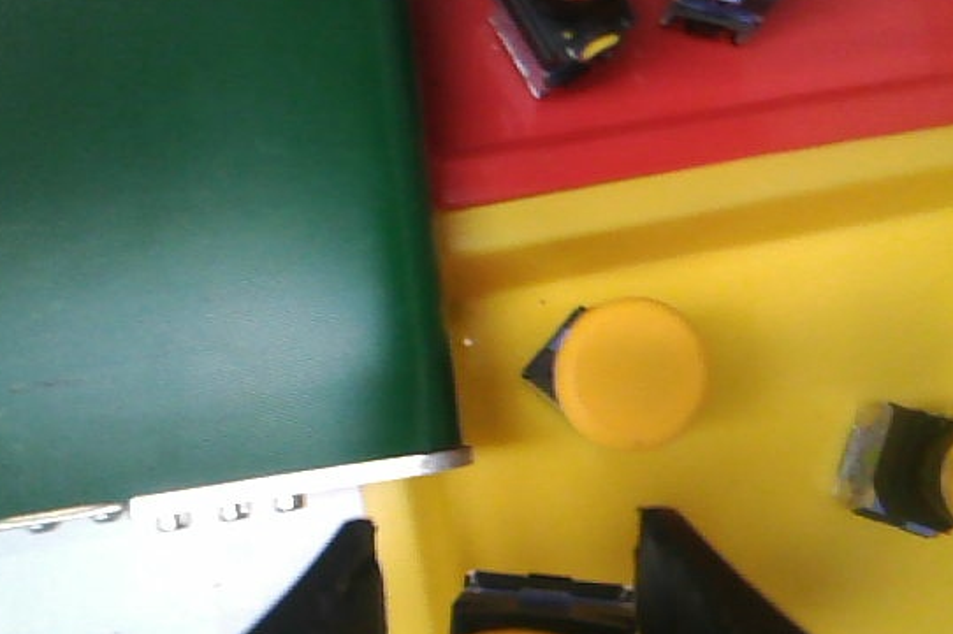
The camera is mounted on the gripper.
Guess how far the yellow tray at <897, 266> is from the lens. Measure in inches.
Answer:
Depth: 11.5 inches.
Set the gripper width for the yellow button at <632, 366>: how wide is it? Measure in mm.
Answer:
It measures about 36 millimeters.
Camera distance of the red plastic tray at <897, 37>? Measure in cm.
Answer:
Maybe 29.5 centimeters.
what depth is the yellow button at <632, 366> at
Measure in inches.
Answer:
Maybe 8.1 inches.
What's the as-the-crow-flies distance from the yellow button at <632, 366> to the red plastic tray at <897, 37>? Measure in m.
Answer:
Estimated: 0.174 meters.
